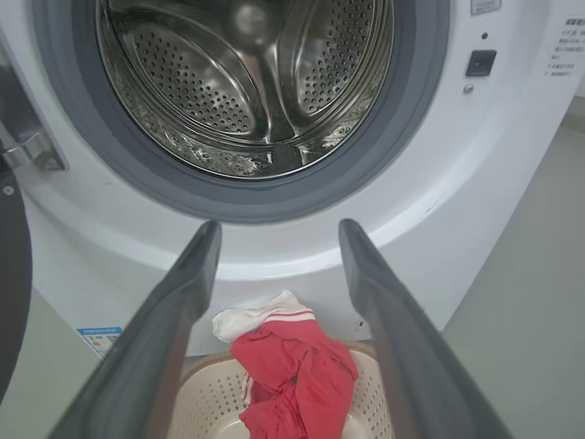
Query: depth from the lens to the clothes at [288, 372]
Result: approx. 15.7 in
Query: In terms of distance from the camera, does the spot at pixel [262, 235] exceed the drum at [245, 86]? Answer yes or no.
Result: no
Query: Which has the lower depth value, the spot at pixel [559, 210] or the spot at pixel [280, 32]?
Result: the spot at pixel [280, 32]
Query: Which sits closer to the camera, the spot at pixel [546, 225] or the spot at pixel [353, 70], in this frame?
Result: the spot at pixel [353, 70]
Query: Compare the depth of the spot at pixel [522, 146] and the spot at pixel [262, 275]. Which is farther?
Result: the spot at pixel [262, 275]
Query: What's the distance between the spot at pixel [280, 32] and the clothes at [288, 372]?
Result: approx. 23.3 in
